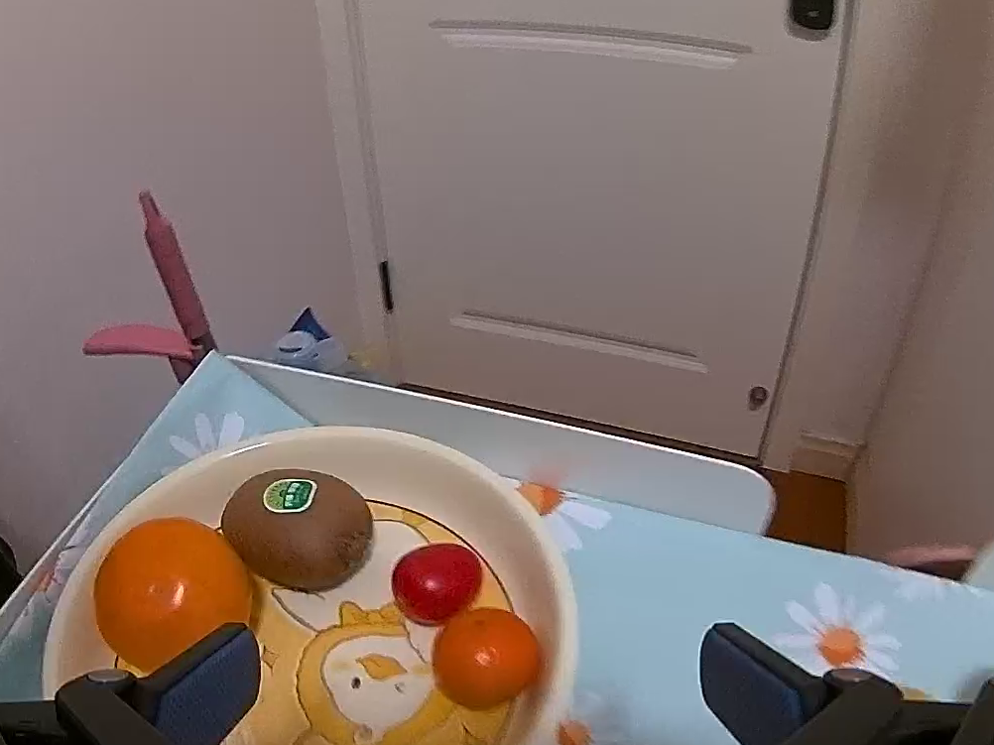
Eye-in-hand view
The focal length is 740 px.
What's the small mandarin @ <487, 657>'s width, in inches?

about 1.5in

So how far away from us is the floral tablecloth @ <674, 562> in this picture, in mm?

about 302mm

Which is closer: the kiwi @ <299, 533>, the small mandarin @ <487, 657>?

the small mandarin

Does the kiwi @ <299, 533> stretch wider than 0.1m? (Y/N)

N

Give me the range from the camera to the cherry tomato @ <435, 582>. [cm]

about 26.9cm

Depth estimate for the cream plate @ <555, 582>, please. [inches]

about 10.2in

